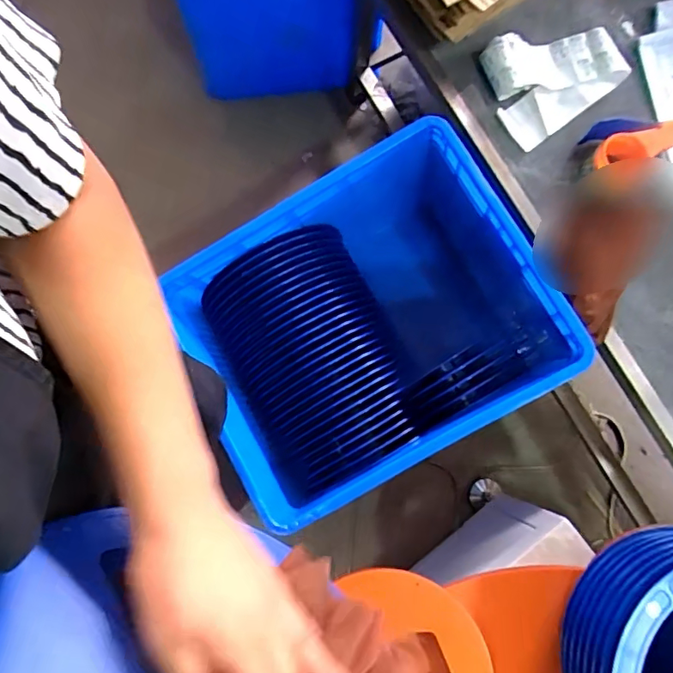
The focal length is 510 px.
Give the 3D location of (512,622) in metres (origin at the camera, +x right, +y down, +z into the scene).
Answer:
(0.242, 0.394, 0.697)

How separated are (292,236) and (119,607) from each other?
2.359 ft

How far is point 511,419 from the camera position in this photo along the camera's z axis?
3.901 ft

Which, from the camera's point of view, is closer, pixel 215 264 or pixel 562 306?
pixel 562 306

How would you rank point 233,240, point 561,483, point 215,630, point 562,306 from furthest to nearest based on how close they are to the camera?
point 561,483 → point 233,240 → point 562,306 → point 215,630

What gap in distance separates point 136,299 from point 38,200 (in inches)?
3.02

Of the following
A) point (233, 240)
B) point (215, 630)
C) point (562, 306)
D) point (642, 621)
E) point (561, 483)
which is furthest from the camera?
point (561, 483)

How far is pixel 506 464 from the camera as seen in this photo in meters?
1.202

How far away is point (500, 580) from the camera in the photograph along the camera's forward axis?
0.697m

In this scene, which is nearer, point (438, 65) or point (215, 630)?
point (215, 630)

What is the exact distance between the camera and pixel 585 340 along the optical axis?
78.0cm

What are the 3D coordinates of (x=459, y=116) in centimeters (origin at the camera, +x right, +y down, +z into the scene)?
(22.4, -40.0, 91.9)

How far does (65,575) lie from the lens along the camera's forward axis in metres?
0.305

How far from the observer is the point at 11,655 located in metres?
0.266

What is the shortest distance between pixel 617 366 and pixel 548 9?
62.0cm

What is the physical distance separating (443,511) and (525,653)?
474mm

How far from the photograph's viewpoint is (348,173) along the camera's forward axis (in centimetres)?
85.3

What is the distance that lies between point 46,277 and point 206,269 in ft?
2.133

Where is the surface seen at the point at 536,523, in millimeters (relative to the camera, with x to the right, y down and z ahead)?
(337, 314, 850)

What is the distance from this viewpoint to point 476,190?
33.57 inches

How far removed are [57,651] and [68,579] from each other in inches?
1.58

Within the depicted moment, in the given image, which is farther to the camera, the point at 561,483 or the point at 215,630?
the point at 561,483

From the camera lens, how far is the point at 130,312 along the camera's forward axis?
0.302 m
